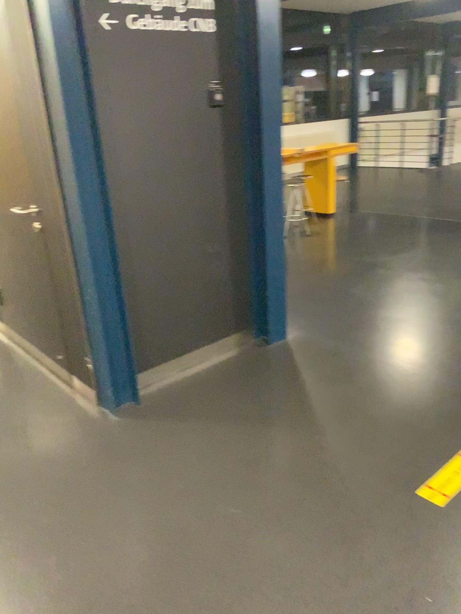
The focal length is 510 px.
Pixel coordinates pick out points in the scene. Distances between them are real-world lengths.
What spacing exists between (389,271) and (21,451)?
3.32 metres

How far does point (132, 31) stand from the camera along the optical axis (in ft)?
7.53

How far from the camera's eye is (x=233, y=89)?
2.77 meters

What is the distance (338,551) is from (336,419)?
0.79m

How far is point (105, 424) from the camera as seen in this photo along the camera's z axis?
254 centimetres

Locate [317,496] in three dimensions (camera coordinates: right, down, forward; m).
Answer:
(0.34, 0.76, 1.98)

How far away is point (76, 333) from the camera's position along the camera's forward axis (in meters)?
2.79

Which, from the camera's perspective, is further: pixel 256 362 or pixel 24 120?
pixel 256 362

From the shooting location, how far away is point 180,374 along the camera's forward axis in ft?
9.64

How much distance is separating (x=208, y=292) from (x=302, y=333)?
78 cm

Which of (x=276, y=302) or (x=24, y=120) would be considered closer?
(x=24, y=120)

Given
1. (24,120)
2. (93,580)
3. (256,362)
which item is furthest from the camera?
(256,362)

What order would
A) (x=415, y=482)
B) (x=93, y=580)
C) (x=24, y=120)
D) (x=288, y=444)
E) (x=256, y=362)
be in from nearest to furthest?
1. (x=93, y=580)
2. (x=415, y=482)
3. (x=288, y=444)
4. (x=24, y=120)
5. (x=256, y=362)

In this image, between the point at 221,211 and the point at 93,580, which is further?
the point at 221,211

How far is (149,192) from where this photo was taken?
2.57 meters

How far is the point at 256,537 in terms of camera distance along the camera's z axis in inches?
71.2

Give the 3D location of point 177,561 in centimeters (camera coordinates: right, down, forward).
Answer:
(-18, 89, 174)

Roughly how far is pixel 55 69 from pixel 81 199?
1.77ft

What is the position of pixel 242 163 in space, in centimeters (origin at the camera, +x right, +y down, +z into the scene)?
(7, -78, 292)

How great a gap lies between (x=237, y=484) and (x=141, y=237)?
129 cm

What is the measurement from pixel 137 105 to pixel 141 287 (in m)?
0.90

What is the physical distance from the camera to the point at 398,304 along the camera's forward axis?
12.3 feet

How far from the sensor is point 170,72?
249 cm
